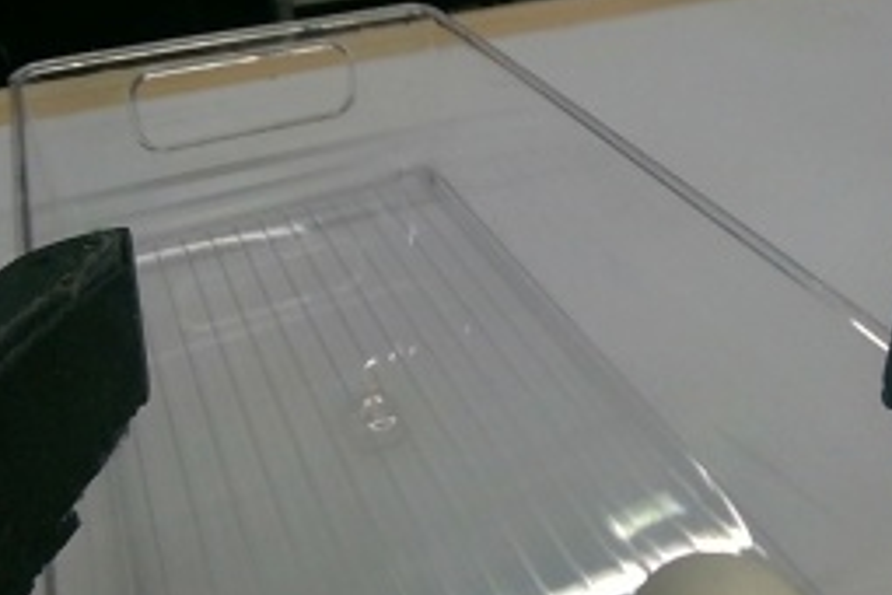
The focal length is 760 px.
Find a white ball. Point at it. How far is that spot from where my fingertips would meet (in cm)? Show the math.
Where the fingertips would meet: pixel (516, 250), depth ≈ 11.2 cm
White ball: pixel (711, 589), depth ≈ 14.9 cm
Forward = object depth - fingertip depth = 14.9 - 11.2 = 3.7 cm
Right of the fingertips ≈ 4.2 cm
Down from the fingertips ≈ 7.0 cm
Straight-line distance = √(forward² + right² + down²) = √(3.7² + 4.2² + 7.0²) = 9.0 cm
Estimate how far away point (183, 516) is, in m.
0.201
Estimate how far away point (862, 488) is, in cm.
21.4
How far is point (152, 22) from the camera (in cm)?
141.7
